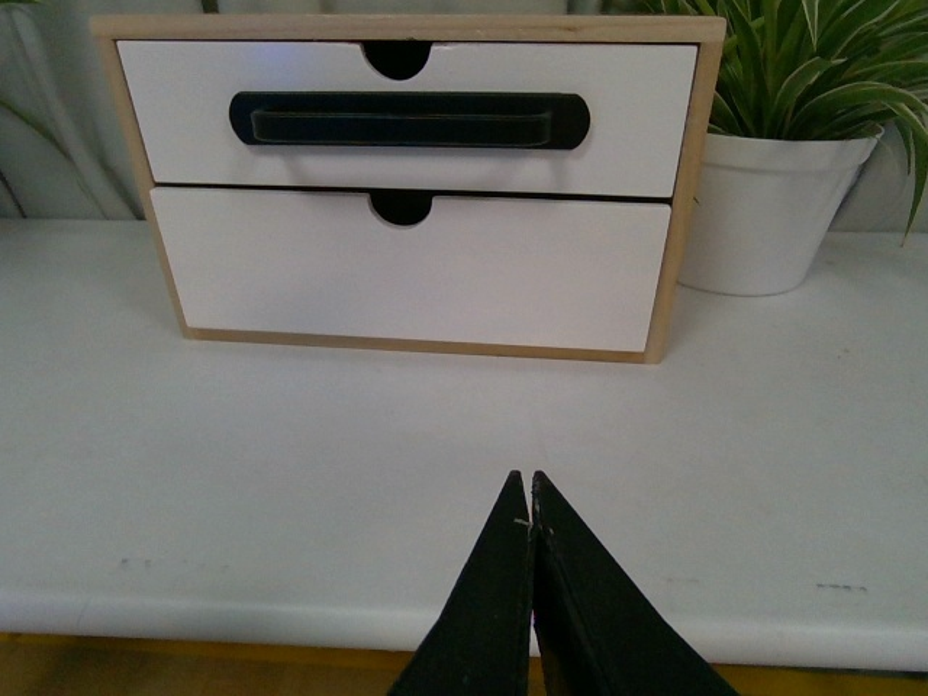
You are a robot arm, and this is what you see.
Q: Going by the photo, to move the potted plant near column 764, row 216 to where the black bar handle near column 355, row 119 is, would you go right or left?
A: left
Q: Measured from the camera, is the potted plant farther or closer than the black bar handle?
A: farther
